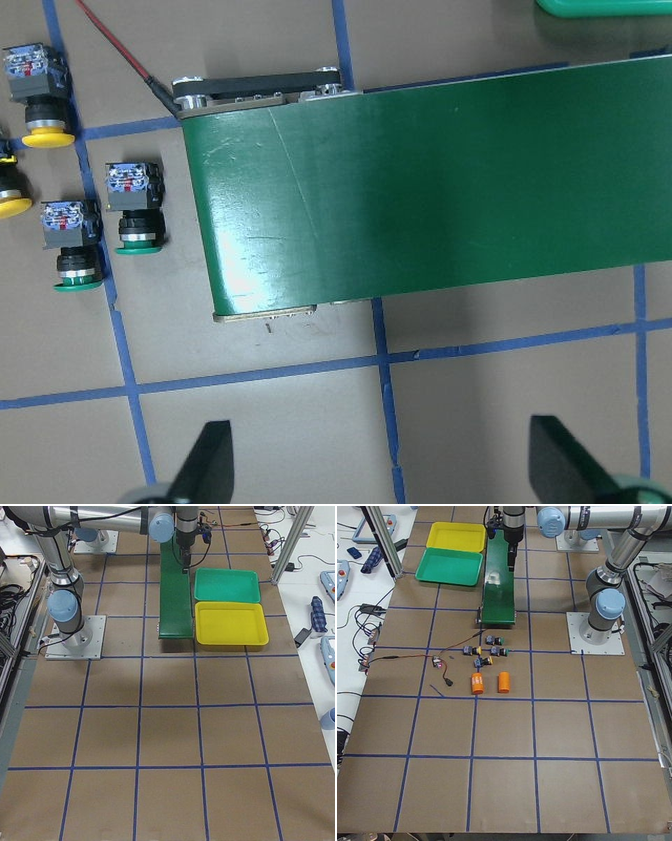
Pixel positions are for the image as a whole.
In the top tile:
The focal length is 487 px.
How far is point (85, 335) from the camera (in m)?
0.456
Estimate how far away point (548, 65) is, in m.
0.410
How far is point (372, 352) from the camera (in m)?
0.454
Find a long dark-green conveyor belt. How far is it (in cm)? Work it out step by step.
Pixel: (441, 178)
Opposite edges: (409, 88), (420, 289)
Size in pixels = √((420 − 409)² + (289 − 88)²) = 201 px
Physical size ≈ 14.7 cm
Depth = focal length × physical size / size in pixels = 487 × 14.7 / 201 = 35.6 cm
